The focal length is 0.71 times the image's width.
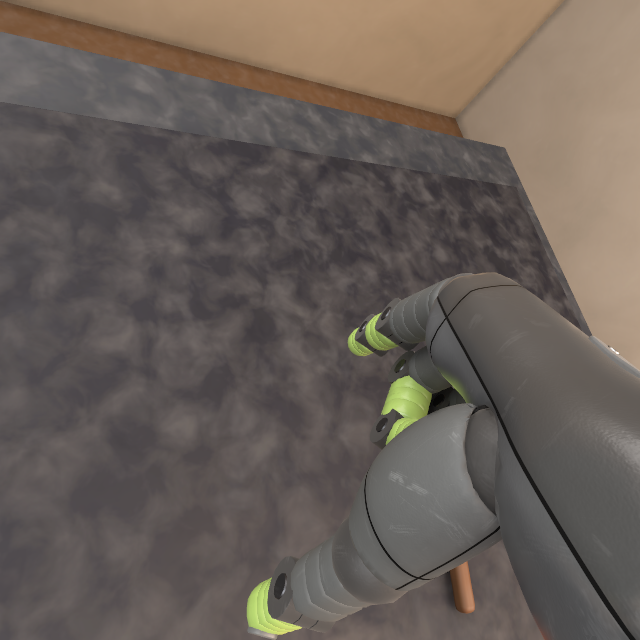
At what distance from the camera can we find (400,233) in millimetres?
775

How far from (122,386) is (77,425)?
5.4cm

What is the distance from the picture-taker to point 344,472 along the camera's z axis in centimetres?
54.9

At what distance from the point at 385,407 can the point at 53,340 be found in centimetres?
40.7

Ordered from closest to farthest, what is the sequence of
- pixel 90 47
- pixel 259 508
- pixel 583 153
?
pixel 259 508 < pixel 90 47 < pixel 583 153

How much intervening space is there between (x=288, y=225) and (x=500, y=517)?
2.009 ft

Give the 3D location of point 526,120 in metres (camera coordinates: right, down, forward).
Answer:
(1.019, -0.984, 2.270)

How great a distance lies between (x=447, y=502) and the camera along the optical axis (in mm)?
92

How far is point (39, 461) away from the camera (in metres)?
0.413

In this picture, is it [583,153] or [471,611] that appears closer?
[471,611]

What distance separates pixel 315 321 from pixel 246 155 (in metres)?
0.274

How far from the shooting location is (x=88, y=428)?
442 mm

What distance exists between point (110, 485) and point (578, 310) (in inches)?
36.34

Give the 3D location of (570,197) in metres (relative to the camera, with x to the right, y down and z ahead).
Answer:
(1.144, -0.559, 2.100)

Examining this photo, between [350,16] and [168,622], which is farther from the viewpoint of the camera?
[350,16]

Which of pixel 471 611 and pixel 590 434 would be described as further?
pixel 471 611

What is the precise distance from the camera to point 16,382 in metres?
0.430

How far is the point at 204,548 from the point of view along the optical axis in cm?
44.7

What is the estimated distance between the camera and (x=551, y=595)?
0.230 feet

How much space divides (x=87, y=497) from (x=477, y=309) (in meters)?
0.427

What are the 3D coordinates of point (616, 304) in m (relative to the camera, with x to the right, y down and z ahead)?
(1.259, -0.066, 1.953)

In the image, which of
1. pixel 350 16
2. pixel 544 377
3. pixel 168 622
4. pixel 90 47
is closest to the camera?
pixel 544 377

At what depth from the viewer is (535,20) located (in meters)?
2.148
